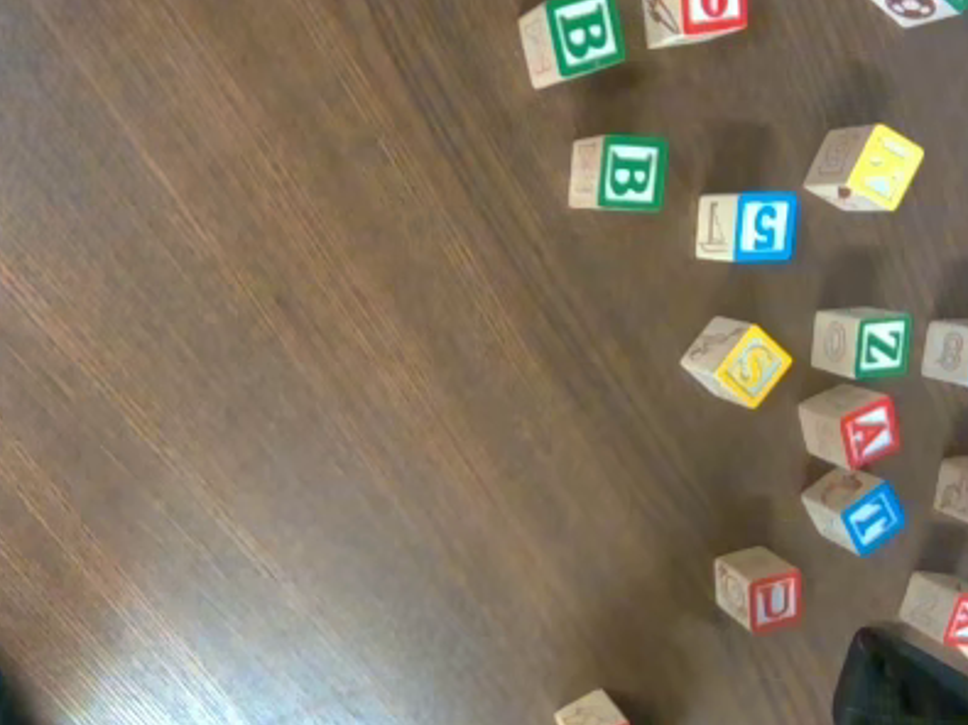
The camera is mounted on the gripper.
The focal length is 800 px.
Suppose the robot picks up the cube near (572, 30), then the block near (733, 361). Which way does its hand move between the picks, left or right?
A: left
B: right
B
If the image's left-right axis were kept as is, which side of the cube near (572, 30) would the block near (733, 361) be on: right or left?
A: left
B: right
B
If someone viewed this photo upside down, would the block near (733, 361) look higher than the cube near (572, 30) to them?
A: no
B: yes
B
